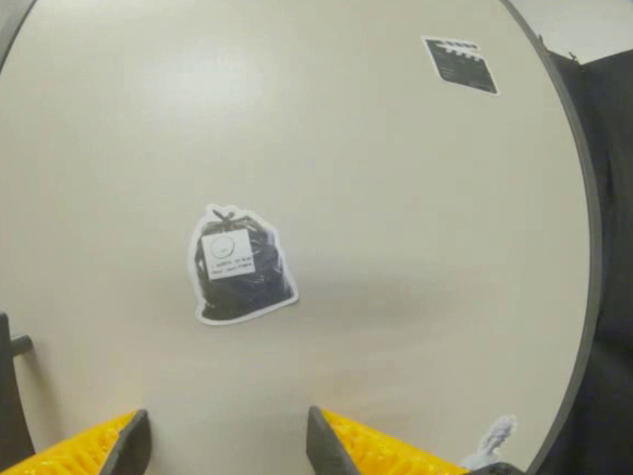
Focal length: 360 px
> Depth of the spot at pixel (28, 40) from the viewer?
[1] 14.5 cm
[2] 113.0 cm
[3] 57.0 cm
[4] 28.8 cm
1
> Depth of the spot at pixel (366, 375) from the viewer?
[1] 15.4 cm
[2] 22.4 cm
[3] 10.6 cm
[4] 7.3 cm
1
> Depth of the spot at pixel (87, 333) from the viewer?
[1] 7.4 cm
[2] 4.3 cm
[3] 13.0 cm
3
